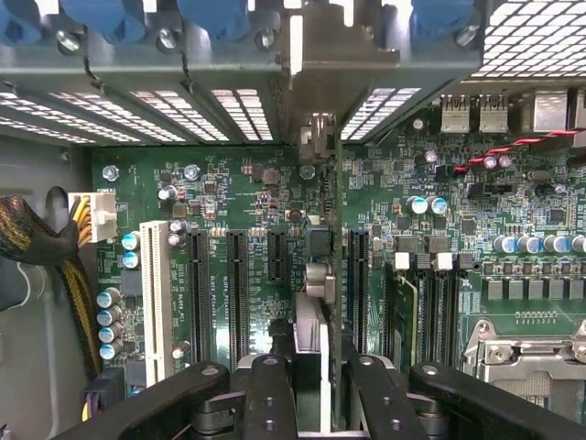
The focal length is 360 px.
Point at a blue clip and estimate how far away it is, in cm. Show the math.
Location: (221, 14)
Opposite edges: (188, 20), (248, 20)
Apparent size = 248 − 188 = 60 px
Real size ≈ 1.1 cm
Depth = focal length × real size / apparent size = 360 × 1.1 / 60 = 6.6 cm
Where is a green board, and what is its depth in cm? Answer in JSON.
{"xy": [230, 192], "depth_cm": 18.4}
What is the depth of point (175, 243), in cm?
17.6
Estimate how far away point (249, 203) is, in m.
0.185
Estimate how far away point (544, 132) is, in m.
0.156
